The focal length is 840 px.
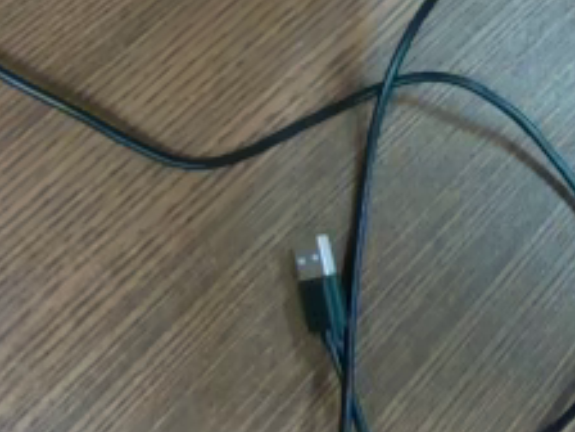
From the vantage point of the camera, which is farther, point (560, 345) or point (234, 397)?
point (560, 345)

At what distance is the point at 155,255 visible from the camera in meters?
0.256

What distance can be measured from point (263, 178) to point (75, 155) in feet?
0.176

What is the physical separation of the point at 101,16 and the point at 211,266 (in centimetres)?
8.2

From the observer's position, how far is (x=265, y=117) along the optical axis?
0.269 meters

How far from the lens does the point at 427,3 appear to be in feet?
0.935

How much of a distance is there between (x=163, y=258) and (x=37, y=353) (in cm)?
4.2

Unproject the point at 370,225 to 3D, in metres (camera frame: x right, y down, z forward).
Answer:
(0.027, 0.003, 0.269)

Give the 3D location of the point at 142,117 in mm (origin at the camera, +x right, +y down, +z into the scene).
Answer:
(-42, -30, 262)

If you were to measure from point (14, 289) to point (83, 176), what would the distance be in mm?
36

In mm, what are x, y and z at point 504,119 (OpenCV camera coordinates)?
(76, -34, 284)

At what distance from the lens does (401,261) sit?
0.883 feet

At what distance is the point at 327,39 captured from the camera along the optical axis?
27.7cm

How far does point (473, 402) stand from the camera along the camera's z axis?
26.5 cm

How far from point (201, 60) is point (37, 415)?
11.2cm

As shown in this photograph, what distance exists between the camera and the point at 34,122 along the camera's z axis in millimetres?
257

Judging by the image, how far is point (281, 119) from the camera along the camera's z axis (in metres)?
0.270

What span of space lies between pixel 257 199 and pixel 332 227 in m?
0.025

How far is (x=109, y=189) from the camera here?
0.257m
